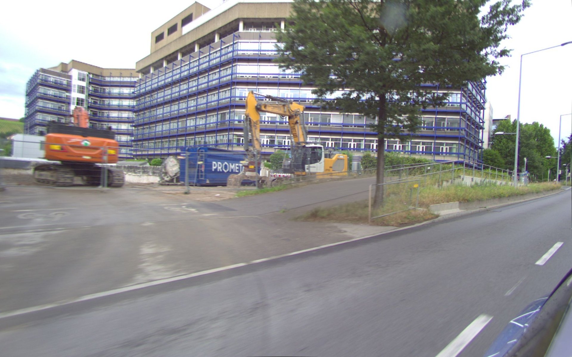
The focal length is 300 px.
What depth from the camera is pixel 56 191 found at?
12221 millimetres

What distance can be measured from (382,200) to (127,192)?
36.3 feet

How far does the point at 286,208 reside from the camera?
34.1 feet

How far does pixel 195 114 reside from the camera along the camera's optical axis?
2250 inches

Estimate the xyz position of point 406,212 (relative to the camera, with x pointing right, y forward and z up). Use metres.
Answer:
(4.23, 10.10, -1.24)

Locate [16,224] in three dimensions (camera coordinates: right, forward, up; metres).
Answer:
(-5.70, 6.34, -1.02)

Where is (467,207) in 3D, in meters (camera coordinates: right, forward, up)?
(8.46, 13.47, -1.41)

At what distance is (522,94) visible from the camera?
24.8 metres

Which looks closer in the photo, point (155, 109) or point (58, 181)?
point (58, 181)

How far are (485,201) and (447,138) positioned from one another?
35225mm

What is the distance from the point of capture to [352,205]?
31.2 ft

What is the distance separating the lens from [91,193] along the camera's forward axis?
40.1ft

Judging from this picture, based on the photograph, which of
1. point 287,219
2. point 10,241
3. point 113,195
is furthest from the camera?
point 113,195

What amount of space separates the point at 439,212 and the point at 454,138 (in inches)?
1654

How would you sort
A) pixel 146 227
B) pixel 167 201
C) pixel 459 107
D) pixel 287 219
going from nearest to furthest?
pixel 146 227
pixel 287 219
pixel 167 201
pixel 459 107

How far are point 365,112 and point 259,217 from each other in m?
5.76

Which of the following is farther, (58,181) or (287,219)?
(58,181)

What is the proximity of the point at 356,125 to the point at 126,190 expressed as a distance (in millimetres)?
39804

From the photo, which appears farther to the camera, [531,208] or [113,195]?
[531,208]

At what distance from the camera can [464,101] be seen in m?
45.4

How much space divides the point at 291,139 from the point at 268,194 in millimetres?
7466

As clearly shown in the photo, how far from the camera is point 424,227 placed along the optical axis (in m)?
8.94

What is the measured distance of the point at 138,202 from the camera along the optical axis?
413 inches
